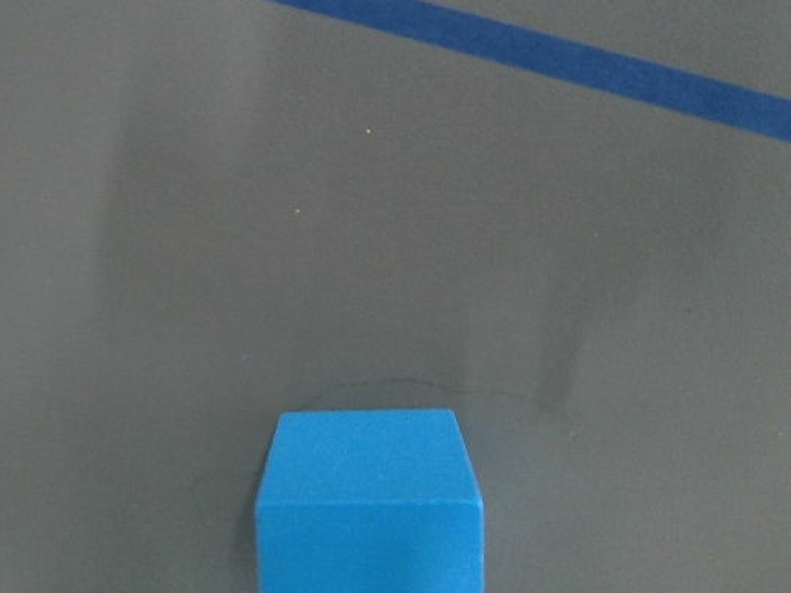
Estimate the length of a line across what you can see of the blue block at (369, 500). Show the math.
Physical size: about 4.8 cm
Edge pixels: (257, 500), (481, 500)
Apparent size = 481 - 257 = 224 px
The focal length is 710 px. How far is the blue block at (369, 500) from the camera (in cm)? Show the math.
Depth = focal length * physical size / apparent size = 710 * 4.8 / 224 = 15.2 cm
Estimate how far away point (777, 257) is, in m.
0.186
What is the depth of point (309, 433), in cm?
18.6
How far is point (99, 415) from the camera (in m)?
0.208
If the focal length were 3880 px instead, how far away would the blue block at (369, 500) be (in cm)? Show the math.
Depth = focal length * physical size / apparent size = 3880 * 4.8 / 224 = 83.1 cm
